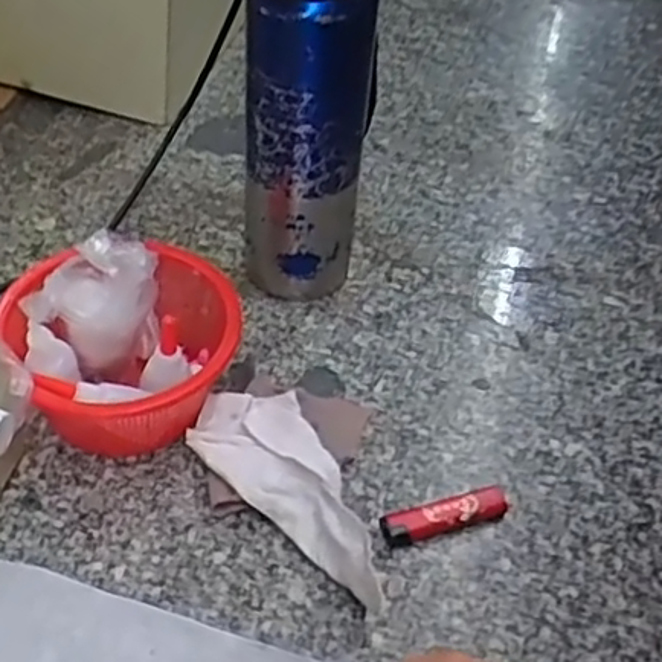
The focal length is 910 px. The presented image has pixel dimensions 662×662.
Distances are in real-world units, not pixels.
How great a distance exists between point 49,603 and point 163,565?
0.220 feet

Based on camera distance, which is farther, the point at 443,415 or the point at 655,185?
the point at 655,185

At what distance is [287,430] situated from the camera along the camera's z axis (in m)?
0.558

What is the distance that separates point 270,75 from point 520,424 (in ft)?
0.893

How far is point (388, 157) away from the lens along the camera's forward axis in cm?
81.2

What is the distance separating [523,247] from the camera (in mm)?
731

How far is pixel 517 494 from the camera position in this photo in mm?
561

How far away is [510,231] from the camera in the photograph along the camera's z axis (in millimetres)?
748

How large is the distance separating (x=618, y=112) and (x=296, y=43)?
1.441ft

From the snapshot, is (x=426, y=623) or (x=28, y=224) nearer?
(x=426, y=623)

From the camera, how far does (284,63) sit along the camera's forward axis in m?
0.546

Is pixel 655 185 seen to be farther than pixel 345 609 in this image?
Yes

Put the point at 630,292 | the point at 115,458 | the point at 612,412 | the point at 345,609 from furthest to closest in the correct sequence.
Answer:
1. the point at 630,292
2. the point at 612,412
3. the point at 115,458
4. the point at 345,609

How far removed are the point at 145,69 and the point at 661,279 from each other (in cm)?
46.6

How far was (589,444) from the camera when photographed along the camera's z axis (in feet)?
1.953

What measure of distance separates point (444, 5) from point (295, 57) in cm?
53.2

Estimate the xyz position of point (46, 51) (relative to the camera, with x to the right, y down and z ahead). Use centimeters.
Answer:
(-26.0, -25.5, 81.1)

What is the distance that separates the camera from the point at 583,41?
972mm

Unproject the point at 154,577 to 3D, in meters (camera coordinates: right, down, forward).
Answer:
(-0.100, 0.140, 0.502)

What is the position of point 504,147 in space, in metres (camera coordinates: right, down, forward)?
(0.151, -0.162, 0.829)

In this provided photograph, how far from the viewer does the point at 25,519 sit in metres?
0.522

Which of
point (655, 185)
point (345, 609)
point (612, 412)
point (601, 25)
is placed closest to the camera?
point (345, 609)

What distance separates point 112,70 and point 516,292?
1.353 ft
